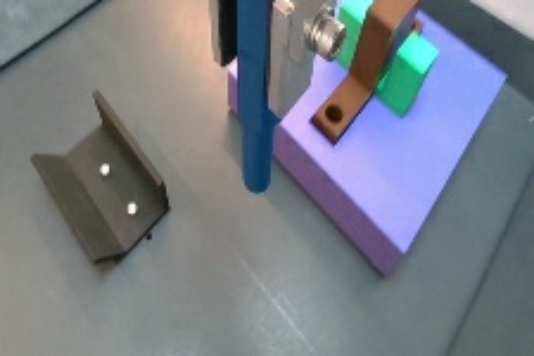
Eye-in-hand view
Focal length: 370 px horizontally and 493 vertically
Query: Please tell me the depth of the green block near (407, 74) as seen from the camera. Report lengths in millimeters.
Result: I'd estimate 368 mm.
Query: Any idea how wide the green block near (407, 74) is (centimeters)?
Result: It measures about 3.0 cm.
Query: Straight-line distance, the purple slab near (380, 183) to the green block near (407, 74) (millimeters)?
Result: Around 86 mm.
